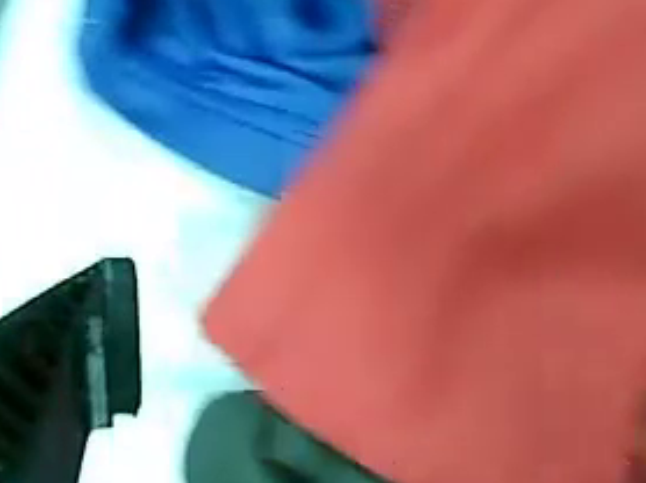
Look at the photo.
Q: I want the one farther from the camera, pixel x=356, y=416 or the white shirt @ x=70, y=203.
A: white shirt @ x=70, y=203
Q: So how far away from us is pixel x=203, y=107 in this picture, in cm?
A: 27.0
Q: Camera distance of pixel x=152, y=467, in cm?
A: 29.7
Q: How far off is pixel x=66, y=110 from whoever took this picture, in cm?
A: 28.7
Q: Find the depth of pixel x=3, y=33. (in cm)
A: 27.9
Q: does pixel x=156, y=84 exceed 10 centimetres in distance from the camera
A: Yes
Q: What distance separates pixel x=163, y=456 from the camera, in cm?
A: 29.7
Q: Distance, pixel x=3, y=33 to pixel x=66, y=110, in cm?
A: 2.7
